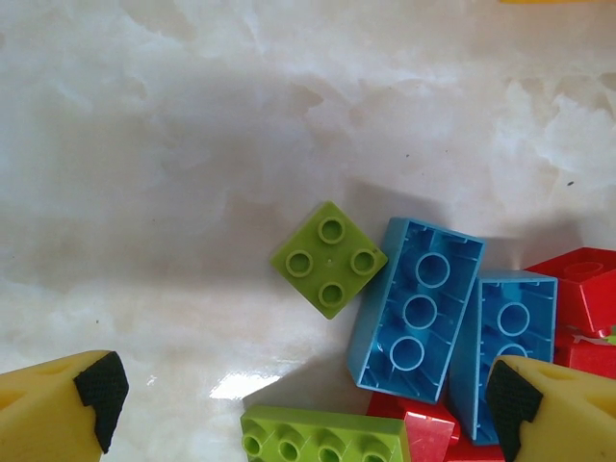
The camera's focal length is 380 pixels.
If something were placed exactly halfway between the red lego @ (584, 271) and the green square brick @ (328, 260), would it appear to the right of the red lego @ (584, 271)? no
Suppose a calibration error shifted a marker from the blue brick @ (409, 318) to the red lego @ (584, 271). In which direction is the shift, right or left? right
